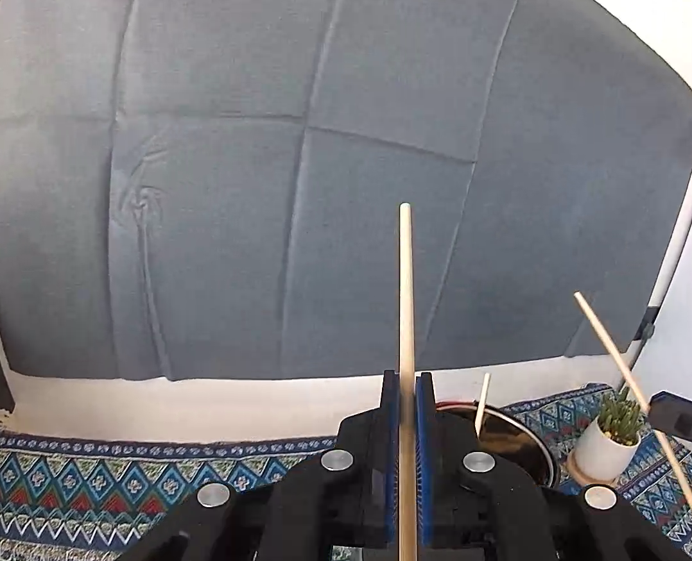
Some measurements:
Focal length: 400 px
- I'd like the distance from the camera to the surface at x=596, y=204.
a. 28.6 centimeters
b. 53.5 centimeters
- b. 53.5 centimeters
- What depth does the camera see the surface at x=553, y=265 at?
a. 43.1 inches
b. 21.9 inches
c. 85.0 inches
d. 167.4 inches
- b. 21.9 inches
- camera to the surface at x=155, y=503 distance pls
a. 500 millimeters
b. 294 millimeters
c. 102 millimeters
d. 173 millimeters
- b. 294 millimeters
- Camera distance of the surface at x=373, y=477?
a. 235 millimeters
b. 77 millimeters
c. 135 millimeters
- b. 77 millimeters
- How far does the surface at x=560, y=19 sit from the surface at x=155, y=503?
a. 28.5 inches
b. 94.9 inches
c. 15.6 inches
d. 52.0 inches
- a. 28.5 inches
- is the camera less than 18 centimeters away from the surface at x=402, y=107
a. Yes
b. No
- b. No
